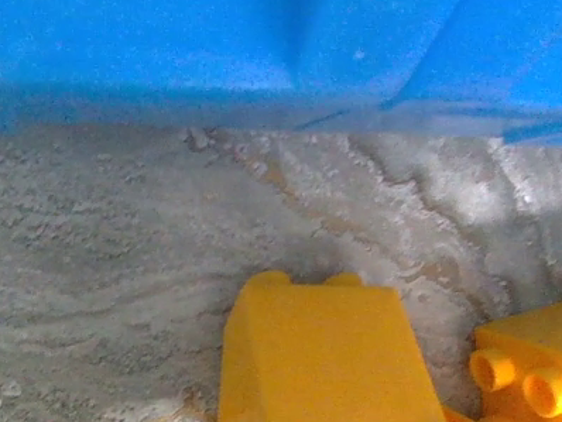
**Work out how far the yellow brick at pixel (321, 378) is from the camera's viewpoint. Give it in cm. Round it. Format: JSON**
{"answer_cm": 9}

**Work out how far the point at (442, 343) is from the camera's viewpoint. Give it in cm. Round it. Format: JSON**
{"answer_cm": 13}

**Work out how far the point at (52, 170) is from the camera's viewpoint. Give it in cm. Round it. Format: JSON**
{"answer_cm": 10}

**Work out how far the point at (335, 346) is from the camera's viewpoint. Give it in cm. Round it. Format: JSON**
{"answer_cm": 9}

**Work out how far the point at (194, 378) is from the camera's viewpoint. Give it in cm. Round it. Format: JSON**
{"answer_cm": 11}

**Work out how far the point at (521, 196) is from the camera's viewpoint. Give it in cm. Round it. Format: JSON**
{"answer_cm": 13}

